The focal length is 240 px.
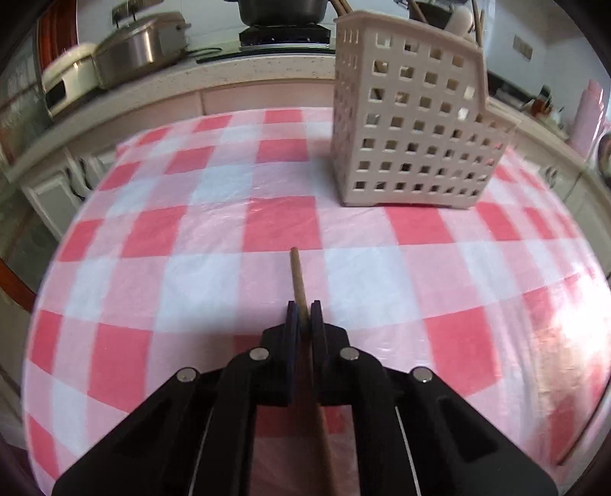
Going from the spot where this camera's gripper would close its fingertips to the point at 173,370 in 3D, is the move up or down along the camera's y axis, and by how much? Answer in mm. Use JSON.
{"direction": "down", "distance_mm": 34}

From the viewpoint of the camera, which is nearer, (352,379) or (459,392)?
(352,379)

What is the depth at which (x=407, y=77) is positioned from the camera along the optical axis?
103mm

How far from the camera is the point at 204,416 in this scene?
60 mm

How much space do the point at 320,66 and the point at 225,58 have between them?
18.0 centimetres

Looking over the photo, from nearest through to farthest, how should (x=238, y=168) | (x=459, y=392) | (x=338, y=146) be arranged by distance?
1. (x=459, y=392)
2. (x=338, y=146)
3. (x=238, y=168)

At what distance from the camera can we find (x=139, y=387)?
98 mm

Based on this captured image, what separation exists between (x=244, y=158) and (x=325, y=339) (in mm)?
215

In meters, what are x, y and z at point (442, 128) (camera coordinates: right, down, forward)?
(0.097, -0.086, 0.129)

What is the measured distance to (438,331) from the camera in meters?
0.125

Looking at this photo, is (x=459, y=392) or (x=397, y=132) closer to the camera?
(x=459, y=392)

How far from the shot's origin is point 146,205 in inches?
7.65

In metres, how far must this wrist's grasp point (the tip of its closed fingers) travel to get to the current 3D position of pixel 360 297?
0.037

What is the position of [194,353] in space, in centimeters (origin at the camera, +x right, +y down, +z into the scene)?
(-6.3, 5.9, 11.6)

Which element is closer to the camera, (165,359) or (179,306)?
(165,359)

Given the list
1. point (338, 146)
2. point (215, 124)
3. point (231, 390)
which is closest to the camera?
point (231, 390)

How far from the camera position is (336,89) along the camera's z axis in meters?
0.166

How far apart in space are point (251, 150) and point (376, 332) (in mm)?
229

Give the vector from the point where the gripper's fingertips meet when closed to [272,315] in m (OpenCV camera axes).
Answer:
(-0.019, 0.003, 0.002)

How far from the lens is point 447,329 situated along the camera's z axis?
12.5 cm

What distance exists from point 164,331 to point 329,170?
19.8 centimetres

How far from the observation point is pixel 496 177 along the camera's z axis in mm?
250

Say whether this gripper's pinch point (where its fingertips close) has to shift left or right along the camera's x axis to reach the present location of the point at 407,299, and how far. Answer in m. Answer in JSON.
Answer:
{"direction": "right", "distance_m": 0.066}

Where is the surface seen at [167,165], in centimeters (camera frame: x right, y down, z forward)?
(-16.6, -10.5, 23.9)

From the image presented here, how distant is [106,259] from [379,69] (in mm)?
251

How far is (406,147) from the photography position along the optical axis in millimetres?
143

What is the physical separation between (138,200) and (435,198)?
292 mm
